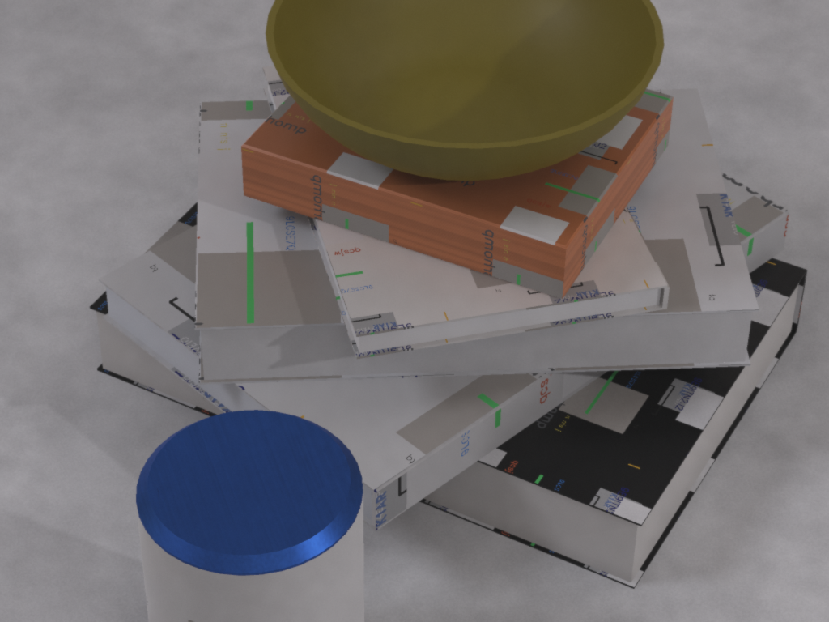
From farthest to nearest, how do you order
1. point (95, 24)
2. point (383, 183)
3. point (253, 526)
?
point (95, 24)
point (383, 183)
point (253, 526)

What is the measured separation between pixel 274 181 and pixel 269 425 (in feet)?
0.442

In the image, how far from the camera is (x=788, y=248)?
3.155ft

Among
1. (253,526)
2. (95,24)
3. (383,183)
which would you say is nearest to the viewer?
(253,526)

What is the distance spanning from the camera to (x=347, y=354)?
80.4cm

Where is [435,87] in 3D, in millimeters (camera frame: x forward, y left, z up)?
(835, -8, 87)

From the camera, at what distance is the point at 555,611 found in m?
0.798

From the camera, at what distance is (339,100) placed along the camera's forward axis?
819 mm

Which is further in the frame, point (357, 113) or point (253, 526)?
point (357, 113)

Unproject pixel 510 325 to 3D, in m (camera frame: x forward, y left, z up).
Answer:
(0.788, -0.035, -0.005)

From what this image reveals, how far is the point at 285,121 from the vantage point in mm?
823

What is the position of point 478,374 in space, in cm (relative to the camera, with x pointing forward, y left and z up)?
(81.3, -2.4, -2.4)

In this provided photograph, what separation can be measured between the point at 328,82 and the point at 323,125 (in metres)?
0.059

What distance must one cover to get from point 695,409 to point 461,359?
0.096 meters

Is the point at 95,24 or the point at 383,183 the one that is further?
the point at 95,24

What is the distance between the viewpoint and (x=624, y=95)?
79.9cm

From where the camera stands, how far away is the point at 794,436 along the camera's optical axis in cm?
87.0

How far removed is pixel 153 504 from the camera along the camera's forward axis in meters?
0.686

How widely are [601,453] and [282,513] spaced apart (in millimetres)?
171

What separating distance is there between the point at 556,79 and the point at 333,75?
0.288 feet

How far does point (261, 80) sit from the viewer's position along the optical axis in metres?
1.056

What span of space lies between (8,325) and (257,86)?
0.204m
